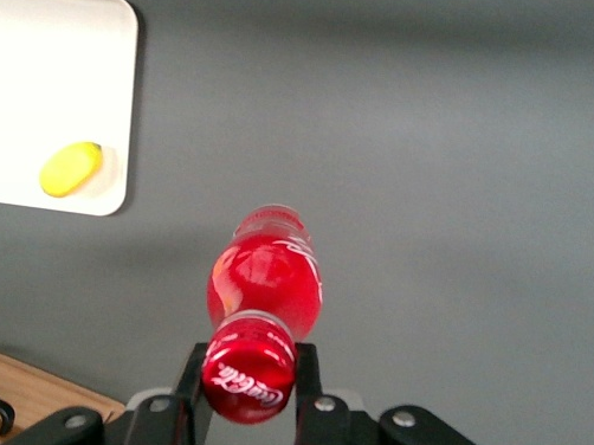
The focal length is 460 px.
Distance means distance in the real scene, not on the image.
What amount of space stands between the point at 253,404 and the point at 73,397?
0.576 meters

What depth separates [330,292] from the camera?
605 millimetres

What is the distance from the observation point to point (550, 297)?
24.19 inches

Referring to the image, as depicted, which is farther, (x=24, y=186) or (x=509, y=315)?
(x=509, y=315)

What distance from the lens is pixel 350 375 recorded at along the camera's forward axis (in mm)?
628

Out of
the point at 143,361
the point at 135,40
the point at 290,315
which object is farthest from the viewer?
the point at 143,361

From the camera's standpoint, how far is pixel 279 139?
566 millimetres

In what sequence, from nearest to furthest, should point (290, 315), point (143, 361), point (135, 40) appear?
point (290, 315)
point (135, 40)
point (143, 361)

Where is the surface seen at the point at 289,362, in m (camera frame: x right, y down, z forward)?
(-0.002, 0.040, 0.130)

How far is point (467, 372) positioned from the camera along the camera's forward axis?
63.1 cm

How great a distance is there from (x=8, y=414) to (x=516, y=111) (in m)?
0.688

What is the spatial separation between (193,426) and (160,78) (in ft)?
1.662

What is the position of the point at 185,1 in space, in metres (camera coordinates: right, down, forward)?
(-0.134, -0.264, 0.532)

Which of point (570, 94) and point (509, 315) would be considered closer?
point (570, 94)

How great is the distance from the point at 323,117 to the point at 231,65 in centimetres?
12.9

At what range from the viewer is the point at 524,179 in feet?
1.915

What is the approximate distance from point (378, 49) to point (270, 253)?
435mm

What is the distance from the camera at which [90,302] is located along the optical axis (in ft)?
1.966

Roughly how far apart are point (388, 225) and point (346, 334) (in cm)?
15.7

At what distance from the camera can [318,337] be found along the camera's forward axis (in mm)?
616

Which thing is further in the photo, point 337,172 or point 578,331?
point 578,331

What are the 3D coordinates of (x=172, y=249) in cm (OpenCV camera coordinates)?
(-16.3, 3.5, 58.8)

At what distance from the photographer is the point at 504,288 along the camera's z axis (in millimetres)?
610
